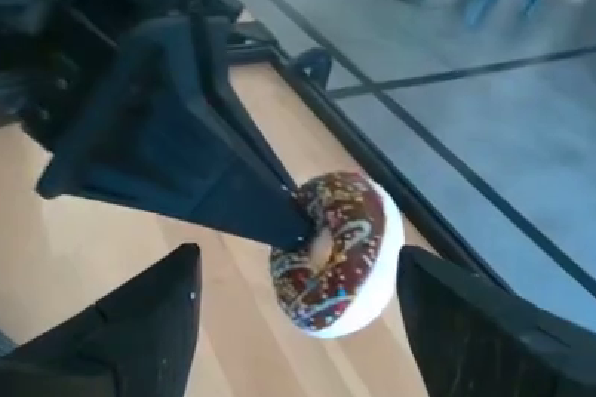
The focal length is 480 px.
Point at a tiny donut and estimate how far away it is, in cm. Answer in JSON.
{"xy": [334, 297], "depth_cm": 13.2}
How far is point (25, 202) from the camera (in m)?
0.441
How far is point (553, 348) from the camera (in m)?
0.061
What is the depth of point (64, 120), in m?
0.126
